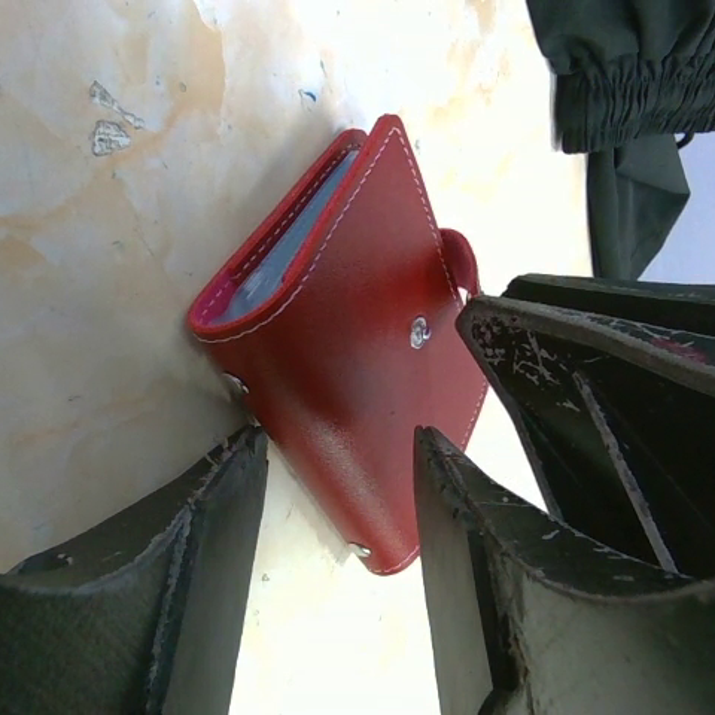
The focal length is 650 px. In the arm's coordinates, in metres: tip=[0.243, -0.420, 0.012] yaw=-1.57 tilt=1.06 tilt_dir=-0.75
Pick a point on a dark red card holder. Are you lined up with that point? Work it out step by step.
Dark red card holder: at (352, 368)
Where the gripper would land if lowered vertically: (329, 440)
Gap right in the picture ≈ 0.003 m
Gap up in the picture ≈ 0.017 m
Picture right, in the arm's axes = (cos(yaw), sin(yaw)) = (cos(-1.57), sin(-1.57)) = (0.001, -1.000)
Picture up, in the arm's axes = (-sin(yaw), cos(yaw)) = (1.000, 0.001)
Move = gap right × picture right + gap up × picture up = 0.003 × (0.001, -1.000) + 0.017 × (1.000, 0.001) = (0.017, -0.003) m
New position = tip + move = (0.243, -0.420) + (0.017, -0.003) = (0.260, -0.423) m
Length of the move = √(0.017² + (-0.003)²) = 0.017 m
Lined up (within 0.02 m)? 0.017 < 0.02, so yes
